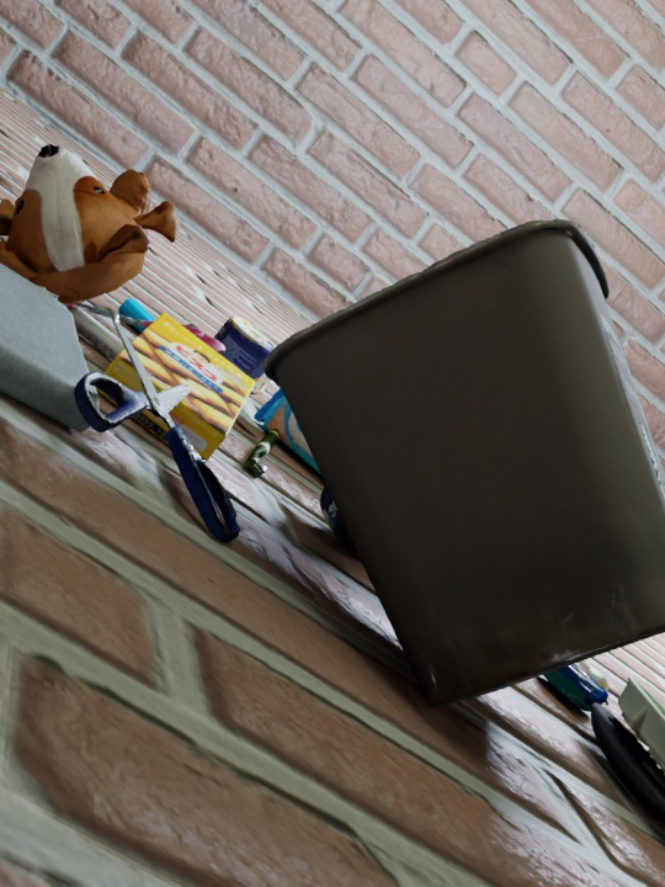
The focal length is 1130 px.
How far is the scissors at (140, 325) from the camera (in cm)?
88.5
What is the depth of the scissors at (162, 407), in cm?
63.7
